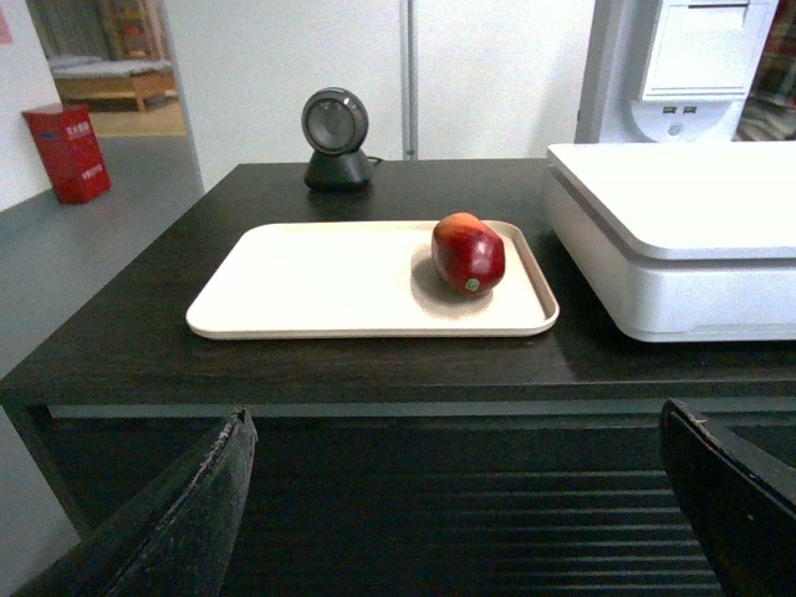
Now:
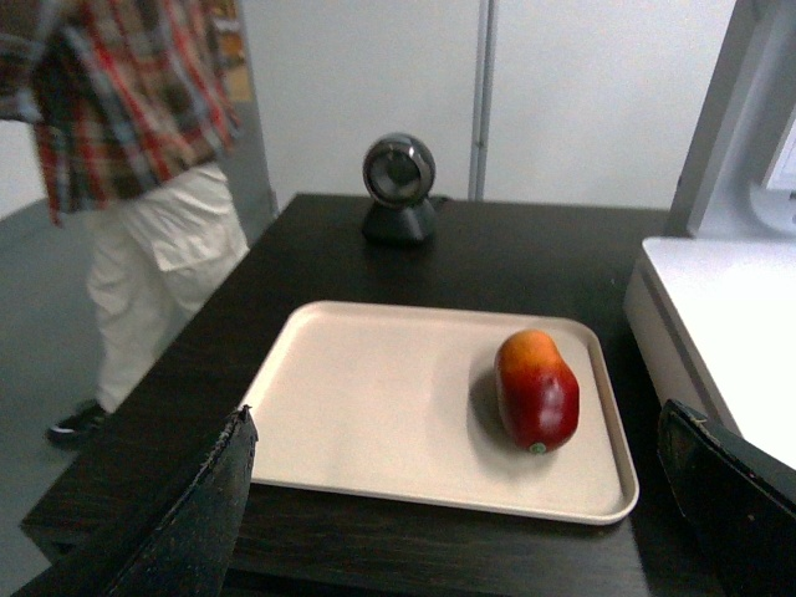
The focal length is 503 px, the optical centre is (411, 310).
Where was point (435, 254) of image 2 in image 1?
[373, 194]
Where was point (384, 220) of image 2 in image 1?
[324, 168]
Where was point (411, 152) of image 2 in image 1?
[345, 101]
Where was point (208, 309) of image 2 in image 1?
[161, 240]
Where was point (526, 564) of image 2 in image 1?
[469, 366]
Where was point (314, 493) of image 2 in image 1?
[276, 342]
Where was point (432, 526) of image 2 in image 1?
[385, 353]
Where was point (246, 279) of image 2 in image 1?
[196, 220]
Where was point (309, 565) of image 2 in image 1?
[277, 386]
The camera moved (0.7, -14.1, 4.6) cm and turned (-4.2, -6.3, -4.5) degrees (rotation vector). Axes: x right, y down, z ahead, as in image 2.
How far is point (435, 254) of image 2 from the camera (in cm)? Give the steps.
In image 1: (373, 194)
Lens distortion: small
Without the rotation = (373, 194) rotated by (4.2, 6.3, 4.5) degrees = (439, 154)
Parallax in y = 154 - 254 = -100 px
Pixels from centre = 154 - 310 = -156 px
Depth = (focal length * move down - pixels from centre * move ahead) / parallax = (503 * (-14.1) - (-156) * 4.6) / (-100) = (-7092.3 - (-717.6)) / (-100) = -6374.7 / (-100) = 63.7 cm
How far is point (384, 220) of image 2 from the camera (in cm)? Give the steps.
In image 1: (324, 168)
Lens distortion: small
Without the rotation = (324, 168) rotated by (4.2, 6.3, 4.5) degrees = (392, 125)
Parallax in y = 125 - 220 = -95 px
Pixels from centre = 125 - 310 = -185 px
Depth = (focal length * move down - pixels from centre * move ahead) / parallax = (503 * (-14.1) - (-185) * 4.6) / (-95) = (-7092.3 - (-851)) / (-95) = -6241.3 / (-95) = 65.7 cm
